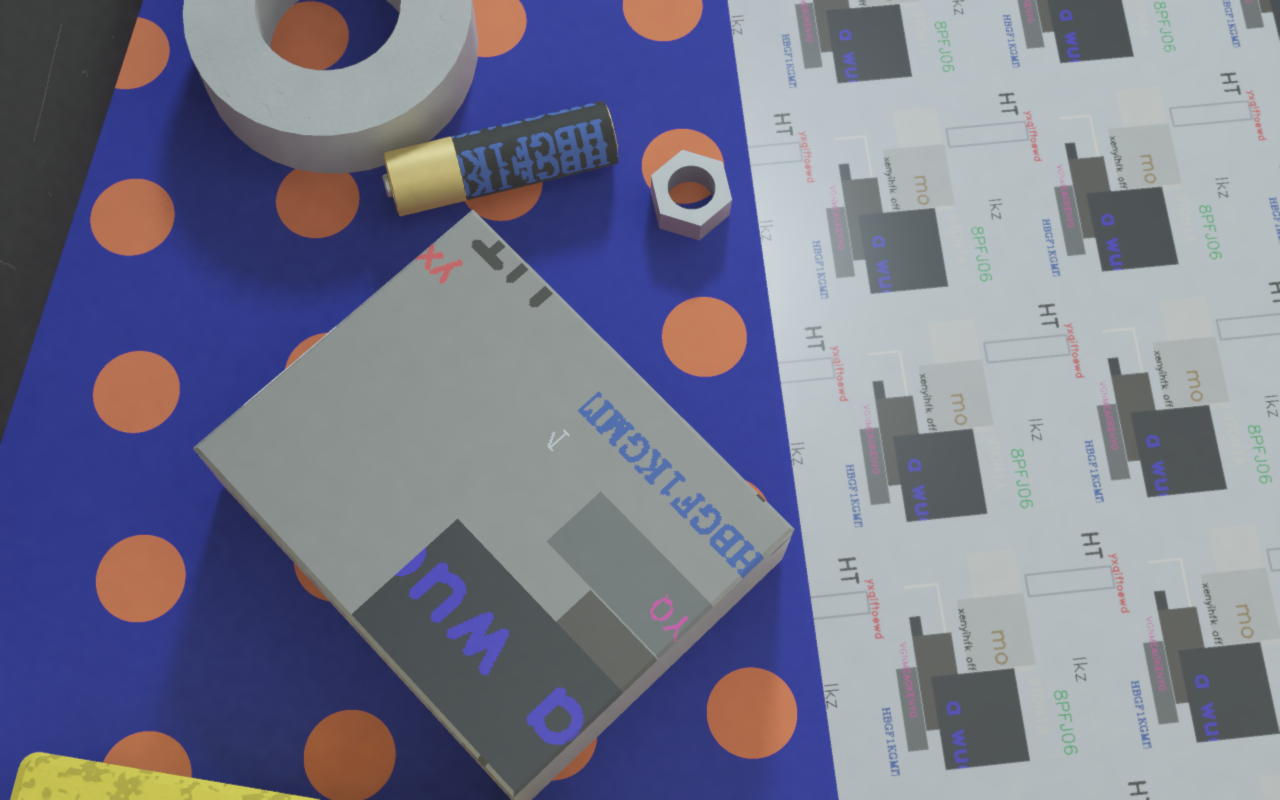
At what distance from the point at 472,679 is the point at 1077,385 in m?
0.906

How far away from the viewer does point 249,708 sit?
1.179 feet

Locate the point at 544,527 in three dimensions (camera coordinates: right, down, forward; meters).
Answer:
(-0.019, 0.025, 0.343)

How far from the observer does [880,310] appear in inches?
46.91

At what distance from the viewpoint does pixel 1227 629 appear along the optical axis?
112.8 cm

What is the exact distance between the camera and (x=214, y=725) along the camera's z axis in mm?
358

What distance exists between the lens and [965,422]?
1.168m

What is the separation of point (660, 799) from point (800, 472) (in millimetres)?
808

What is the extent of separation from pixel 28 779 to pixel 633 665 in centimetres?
11.5

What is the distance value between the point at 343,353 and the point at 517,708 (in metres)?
0.079

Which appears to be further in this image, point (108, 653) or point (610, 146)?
point (610, 146)

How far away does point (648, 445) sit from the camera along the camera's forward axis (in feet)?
1.141

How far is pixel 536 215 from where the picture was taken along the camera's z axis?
1.291ft

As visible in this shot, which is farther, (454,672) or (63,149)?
(63,149)

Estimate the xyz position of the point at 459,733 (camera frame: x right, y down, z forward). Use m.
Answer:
(-0.034, 0.062, 0.330)

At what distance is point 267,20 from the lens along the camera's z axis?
1.311 ft

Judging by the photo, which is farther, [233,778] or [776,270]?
[776,270]
